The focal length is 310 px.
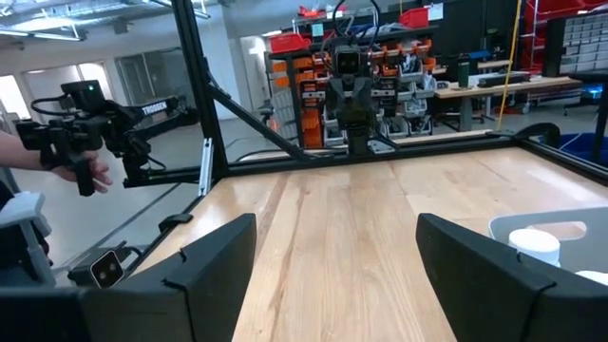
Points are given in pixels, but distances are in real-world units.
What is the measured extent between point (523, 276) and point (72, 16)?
6.35 meters

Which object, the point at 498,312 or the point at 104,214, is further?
the point at 104,214

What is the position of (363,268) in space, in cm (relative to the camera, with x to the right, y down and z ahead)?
(7.2, 12.1, 38.0)

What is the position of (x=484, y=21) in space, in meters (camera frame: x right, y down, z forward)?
(2.624, -2.190, 4.417)

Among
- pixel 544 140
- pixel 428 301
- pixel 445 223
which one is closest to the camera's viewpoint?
pixel 445 223

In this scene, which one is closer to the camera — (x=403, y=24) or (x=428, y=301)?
(x=428, y=301)

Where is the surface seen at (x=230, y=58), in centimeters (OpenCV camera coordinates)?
(-124.9, -188.2, 507.8)

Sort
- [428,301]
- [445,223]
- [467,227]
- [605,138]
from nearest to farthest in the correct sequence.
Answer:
[445,223] → [428,301] → [467,227] → [605,138]

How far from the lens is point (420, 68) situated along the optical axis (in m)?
2.26

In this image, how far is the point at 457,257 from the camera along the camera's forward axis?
0.266ft

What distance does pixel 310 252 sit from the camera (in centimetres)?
42.9

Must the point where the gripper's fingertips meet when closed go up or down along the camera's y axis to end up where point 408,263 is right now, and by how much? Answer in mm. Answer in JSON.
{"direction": "down", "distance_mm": 95}

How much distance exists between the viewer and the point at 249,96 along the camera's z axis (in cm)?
519.3

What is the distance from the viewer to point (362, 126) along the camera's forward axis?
73.0cm

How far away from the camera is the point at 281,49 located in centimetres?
265.1

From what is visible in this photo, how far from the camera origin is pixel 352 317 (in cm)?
30.9

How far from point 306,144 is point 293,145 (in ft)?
7.12

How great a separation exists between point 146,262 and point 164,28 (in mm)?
5468

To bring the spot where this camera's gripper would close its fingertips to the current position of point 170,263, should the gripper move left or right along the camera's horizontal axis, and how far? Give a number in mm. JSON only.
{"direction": "left", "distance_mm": 40}

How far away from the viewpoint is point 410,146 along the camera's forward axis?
0.79m

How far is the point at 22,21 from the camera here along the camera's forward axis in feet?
14.99

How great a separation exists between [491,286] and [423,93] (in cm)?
248.9

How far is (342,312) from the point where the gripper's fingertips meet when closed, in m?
0.25

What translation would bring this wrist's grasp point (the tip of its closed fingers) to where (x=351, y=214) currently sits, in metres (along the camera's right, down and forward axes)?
(0.069, 0.054, 0.410)

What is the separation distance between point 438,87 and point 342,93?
2257 mm

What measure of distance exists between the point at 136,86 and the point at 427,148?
212.57 inches

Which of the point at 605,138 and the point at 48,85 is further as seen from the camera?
the point at 48,85
